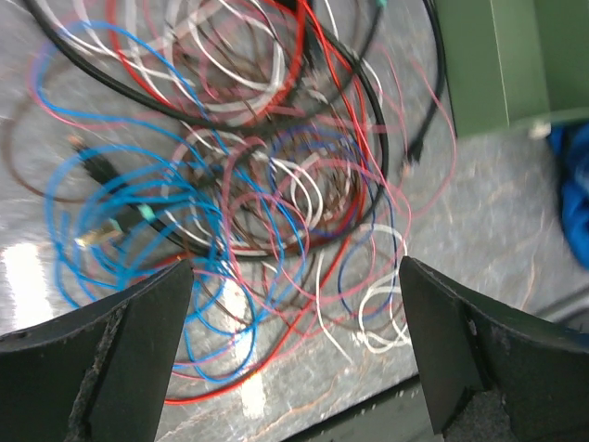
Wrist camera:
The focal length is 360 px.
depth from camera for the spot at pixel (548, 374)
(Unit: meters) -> 0.061 m.
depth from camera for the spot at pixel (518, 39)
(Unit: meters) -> 0.434 m.
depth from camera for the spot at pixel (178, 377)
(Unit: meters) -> 0.248 m.
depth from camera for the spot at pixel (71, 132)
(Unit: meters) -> 0.227 m.
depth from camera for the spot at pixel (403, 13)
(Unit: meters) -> 0.355 m.
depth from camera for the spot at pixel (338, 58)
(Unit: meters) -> 0.306 m.
